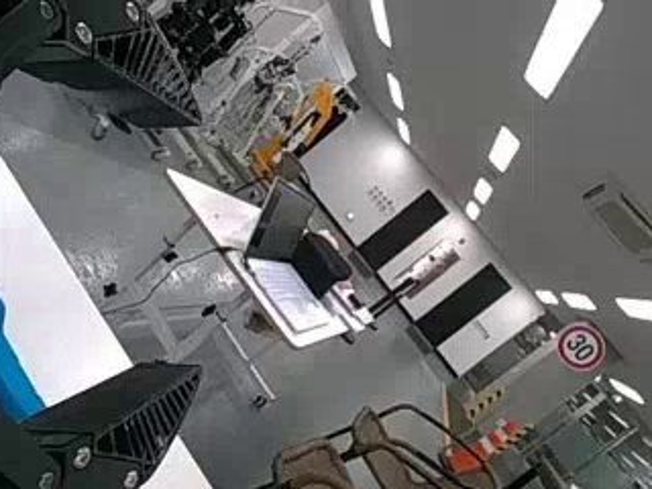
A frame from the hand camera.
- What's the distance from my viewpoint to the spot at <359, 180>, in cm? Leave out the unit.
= 832.8
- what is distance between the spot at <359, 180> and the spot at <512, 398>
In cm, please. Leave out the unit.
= 468.2
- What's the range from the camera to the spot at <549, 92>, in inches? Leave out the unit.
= 128.5
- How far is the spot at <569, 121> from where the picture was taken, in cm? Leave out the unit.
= 342.4
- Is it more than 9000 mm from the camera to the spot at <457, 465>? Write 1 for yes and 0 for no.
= 0
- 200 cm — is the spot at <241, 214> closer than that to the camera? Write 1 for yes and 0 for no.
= 1
